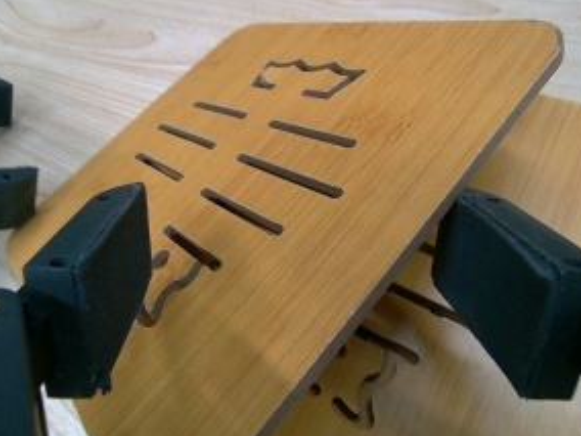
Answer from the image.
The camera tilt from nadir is 31 degrees.
